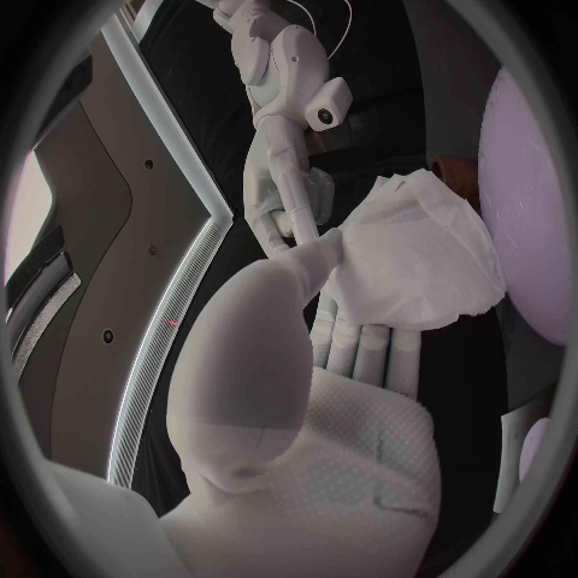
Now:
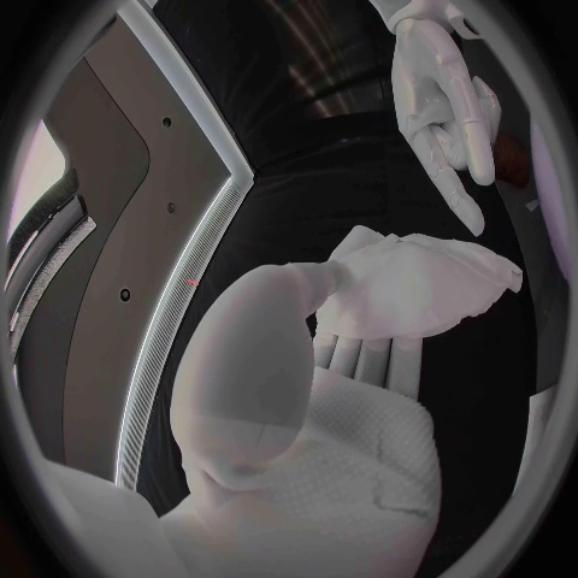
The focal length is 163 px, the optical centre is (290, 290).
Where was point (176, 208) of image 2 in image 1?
[157, 251]
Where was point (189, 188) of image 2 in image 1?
[170, 230]
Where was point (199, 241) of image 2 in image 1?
[180, 283]
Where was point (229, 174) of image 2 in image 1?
[209, 215]
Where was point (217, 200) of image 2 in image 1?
[197, 242]
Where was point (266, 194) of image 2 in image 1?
[244, 235]
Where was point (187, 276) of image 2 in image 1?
[169, 317]
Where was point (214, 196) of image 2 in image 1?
[195, 238]
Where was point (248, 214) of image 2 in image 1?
[227, 256]
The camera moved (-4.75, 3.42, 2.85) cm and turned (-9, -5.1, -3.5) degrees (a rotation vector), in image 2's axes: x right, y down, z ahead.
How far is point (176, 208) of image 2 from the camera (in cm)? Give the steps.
In image 1: (157, 251)
Lens distortion: too large to triangulate
Depth: about 101.7 cm
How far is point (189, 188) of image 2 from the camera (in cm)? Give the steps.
In image 1: (170, 230)
Lens distortion: too large to triangulate
Depth: about 105.5 cm
